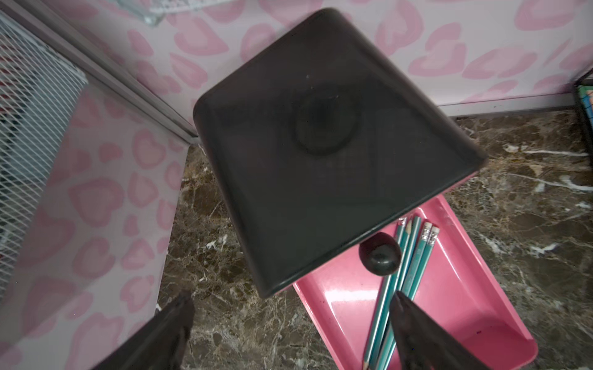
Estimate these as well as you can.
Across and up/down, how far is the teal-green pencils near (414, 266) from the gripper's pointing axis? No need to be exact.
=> right by 14 cm / down by 9 cm
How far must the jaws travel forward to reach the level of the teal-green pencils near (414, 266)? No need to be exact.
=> around 10 cm
